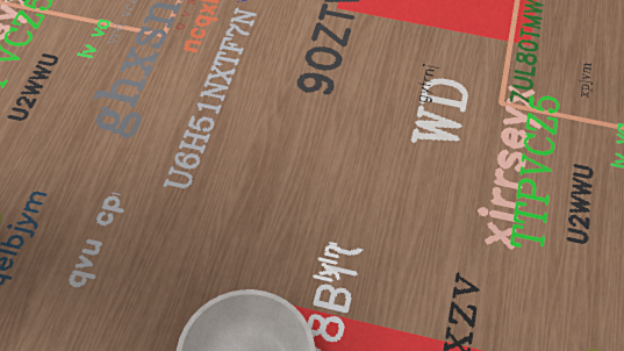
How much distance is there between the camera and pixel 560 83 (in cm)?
60.6

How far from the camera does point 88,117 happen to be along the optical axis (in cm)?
59.0

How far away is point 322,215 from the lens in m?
0.550

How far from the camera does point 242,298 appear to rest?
0.501 m

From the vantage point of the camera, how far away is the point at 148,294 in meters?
0.522

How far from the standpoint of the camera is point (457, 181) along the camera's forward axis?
0.563m
